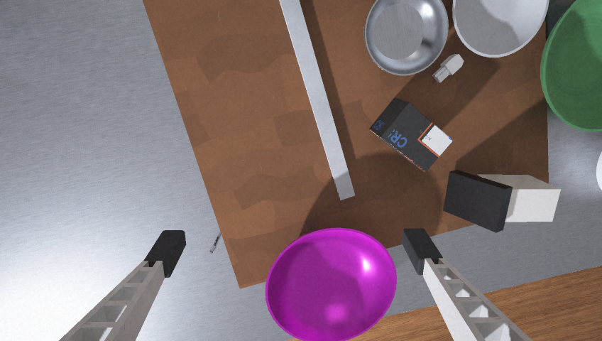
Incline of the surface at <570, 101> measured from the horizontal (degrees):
33
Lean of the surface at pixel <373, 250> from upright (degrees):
37
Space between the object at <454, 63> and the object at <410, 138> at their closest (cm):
4.5
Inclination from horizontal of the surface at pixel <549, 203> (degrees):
0
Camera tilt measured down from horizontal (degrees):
71
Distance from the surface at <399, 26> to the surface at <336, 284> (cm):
33.6
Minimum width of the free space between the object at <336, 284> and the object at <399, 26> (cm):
18.1
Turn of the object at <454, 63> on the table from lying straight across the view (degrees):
43
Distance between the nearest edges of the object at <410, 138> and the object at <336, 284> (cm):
9.7
